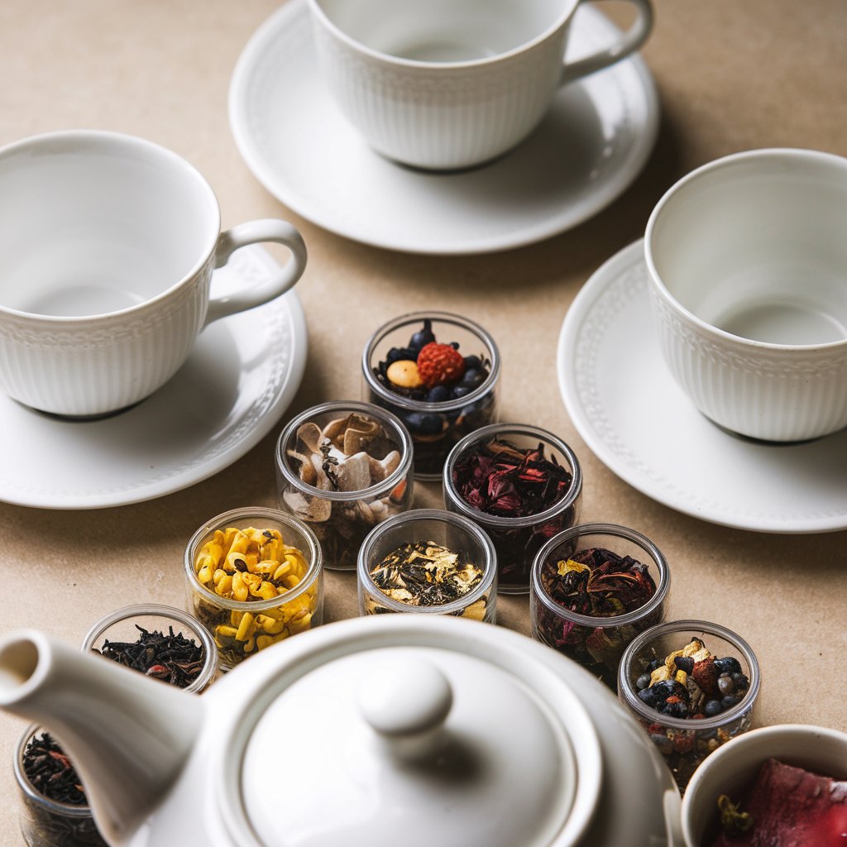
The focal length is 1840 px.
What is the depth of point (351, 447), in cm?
65.1
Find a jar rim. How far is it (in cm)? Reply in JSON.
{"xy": [689, 721], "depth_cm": 57.3}
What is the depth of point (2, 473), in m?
0.649
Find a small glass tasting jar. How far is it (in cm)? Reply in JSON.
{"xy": [424, 412], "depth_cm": 66.2}
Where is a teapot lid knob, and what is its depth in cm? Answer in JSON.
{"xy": [404, 699], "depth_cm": 46.1}
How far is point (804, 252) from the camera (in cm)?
70.8
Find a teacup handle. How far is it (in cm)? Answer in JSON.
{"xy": [269, 284], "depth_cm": 67.6}
